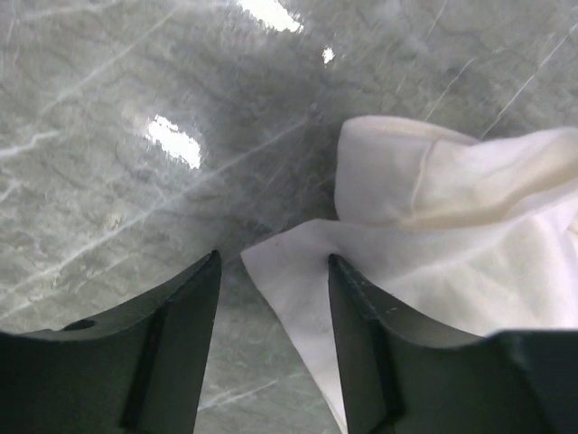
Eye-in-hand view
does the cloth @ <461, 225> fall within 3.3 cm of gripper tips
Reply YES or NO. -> NO
